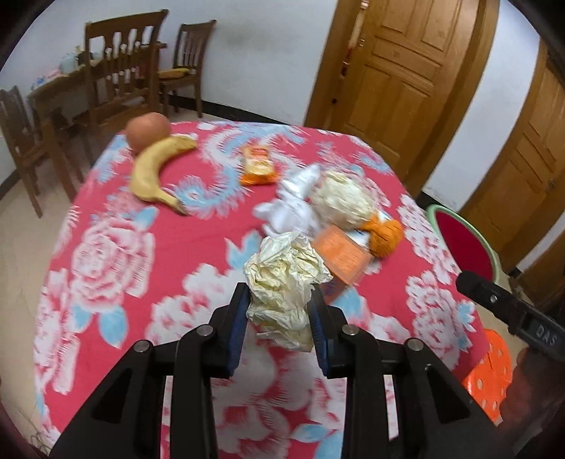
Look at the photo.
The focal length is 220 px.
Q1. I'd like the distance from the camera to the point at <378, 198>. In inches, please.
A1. roughly 13.0 inches

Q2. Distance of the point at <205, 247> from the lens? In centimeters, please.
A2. roughly 21.0 centimeters

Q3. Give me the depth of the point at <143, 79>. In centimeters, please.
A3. roughly 72.6 centimeters

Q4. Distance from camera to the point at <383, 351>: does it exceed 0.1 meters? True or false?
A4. false

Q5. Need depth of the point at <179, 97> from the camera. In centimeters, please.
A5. roughly 163.4 centimeters

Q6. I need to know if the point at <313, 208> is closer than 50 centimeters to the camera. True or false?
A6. true

